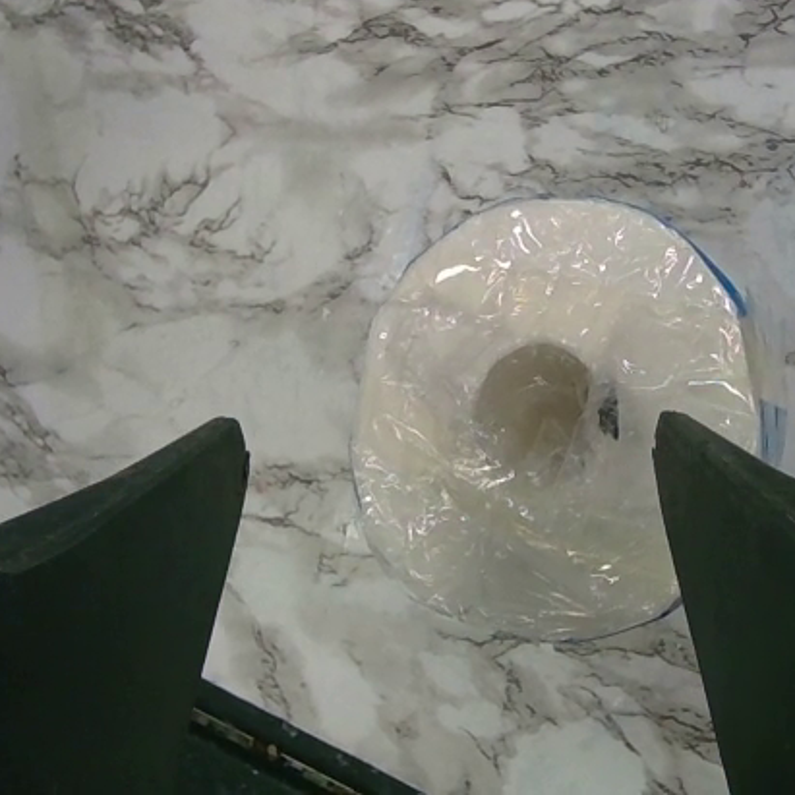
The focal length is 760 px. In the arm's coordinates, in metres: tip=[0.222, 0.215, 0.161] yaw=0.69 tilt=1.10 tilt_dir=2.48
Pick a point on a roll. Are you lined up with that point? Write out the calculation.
Roll: at (534, 341)
Spot straight below the gripper: (519, 443)
Offset right in the image ≈ 0.005 m
Offset up in the image ≈ 0.025 m
Image right, in the arm's axes = (cos(yaw), sin(yaw)) = (cos(0.69), sin(0.69)) = (0.771, 0.637)
Image up, in the arm's axes = (-sin(yaw), cos(yaw)) = (-0.637, 0.771)
Move = offset right · image right + offset up · image up = 0.005 · (0.771, 0.637) + 0.025 · (-0.637, 0.771) = (-0.012, 0.022) m
Goal = tip + move = (0.222, 0.215) + (-0.012, 0.022) = (0.210, 0.237) m
Distance to move = √((-0.012)² + 0.022²) = 0.025 m
Lined up (within 0.02 m)? 0.025 ≥ 0.02, so no
